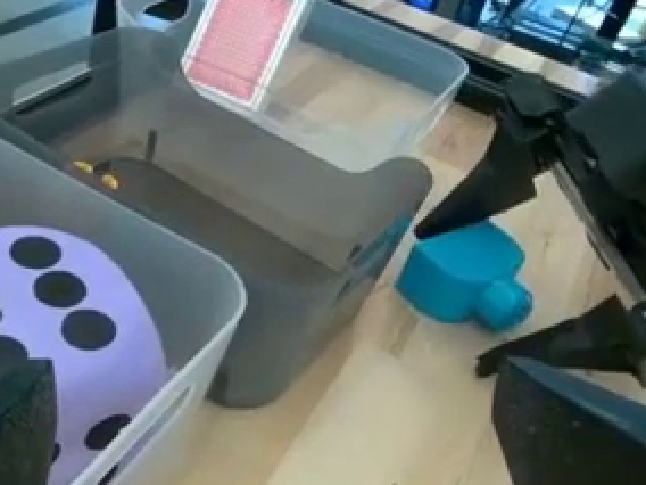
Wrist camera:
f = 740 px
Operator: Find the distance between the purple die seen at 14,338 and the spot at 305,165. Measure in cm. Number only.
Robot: 23.1
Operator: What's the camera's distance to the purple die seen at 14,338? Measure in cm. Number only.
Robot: 20.5
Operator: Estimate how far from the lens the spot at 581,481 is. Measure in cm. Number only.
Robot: 9.0
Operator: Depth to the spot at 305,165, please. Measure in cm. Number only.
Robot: 41.0
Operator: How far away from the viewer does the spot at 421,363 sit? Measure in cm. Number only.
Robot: 37.8
